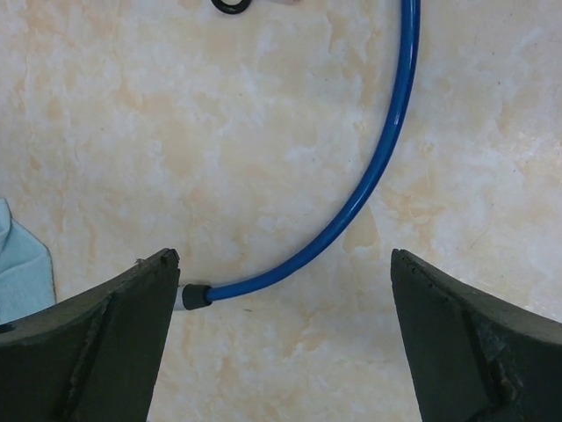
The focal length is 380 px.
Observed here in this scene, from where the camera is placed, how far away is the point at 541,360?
62mm

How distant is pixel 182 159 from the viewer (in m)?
0.347

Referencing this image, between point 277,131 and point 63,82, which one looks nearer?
point 277,131

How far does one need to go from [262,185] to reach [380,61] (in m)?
0.132

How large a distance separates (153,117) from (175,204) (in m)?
0.083

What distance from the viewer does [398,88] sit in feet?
0.828

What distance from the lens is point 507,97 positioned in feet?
0.776

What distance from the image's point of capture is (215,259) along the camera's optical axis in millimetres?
358

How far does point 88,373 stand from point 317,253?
0.767 feet

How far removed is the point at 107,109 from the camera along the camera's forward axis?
369 mm

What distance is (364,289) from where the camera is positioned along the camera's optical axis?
0.305 m

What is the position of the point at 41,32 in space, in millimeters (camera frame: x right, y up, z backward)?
(-242, 180, -381)

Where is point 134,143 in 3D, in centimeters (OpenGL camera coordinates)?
(-14.1, 6.5, -36.5)

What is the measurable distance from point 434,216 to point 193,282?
0.764 feet

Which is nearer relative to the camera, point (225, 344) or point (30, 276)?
point (225, 344)

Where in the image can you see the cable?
(371, 177)

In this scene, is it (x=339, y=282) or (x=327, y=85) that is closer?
(x=327, y=85)

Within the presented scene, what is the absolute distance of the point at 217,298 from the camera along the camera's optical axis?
1.152 feet
